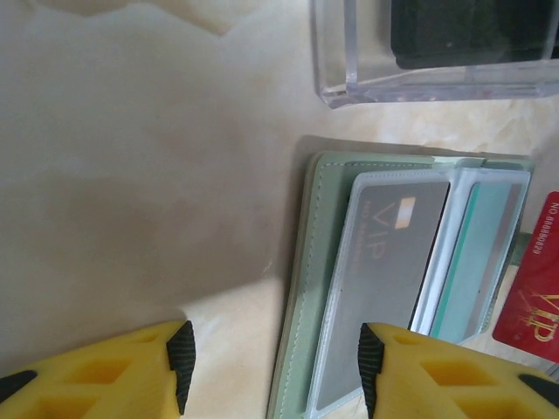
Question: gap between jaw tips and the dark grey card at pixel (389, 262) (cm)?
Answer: 5.4

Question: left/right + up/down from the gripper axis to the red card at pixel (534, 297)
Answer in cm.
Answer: right 14.1, down 5.1

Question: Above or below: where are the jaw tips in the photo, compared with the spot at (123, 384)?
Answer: Above.

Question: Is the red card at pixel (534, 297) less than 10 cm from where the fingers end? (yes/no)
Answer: No.

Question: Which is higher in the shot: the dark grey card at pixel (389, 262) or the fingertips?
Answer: The dark grey card at pixel (389, 262).

